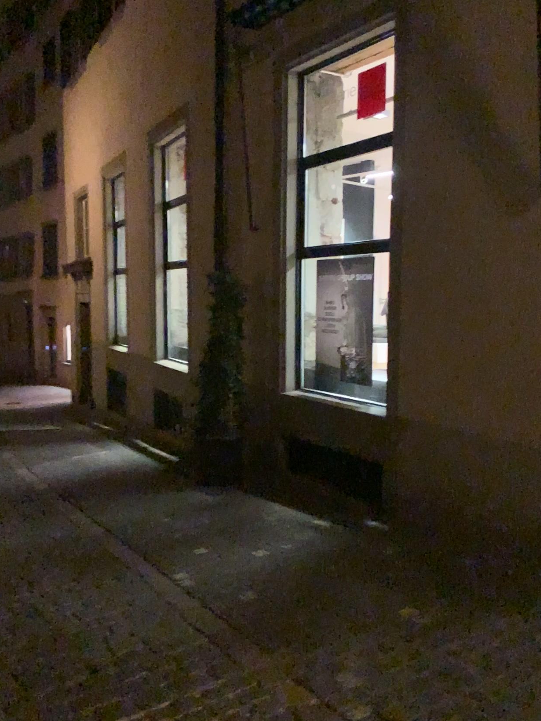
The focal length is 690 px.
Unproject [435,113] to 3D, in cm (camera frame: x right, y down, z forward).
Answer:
(116, -173, 484)

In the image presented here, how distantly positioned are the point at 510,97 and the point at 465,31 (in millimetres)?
658

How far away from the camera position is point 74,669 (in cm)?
325

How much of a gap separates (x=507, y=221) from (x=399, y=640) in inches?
102

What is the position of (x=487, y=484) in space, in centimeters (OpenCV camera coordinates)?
(143, 82, 458)

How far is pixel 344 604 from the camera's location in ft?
12.9

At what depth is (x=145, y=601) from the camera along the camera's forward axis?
406 centimetres

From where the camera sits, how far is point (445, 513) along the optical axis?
4907 millimetres

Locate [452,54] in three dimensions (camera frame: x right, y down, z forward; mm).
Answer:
(1238, -2089, 4718)

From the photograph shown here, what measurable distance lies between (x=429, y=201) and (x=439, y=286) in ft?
1.99

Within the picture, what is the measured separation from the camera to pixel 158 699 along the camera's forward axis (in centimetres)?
301

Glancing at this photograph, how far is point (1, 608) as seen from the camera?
391cm

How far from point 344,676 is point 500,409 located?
2.09 m

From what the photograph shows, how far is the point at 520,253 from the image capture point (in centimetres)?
431

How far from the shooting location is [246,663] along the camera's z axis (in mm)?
3323

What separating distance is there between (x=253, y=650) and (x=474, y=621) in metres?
1.16

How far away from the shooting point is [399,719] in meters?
2.82
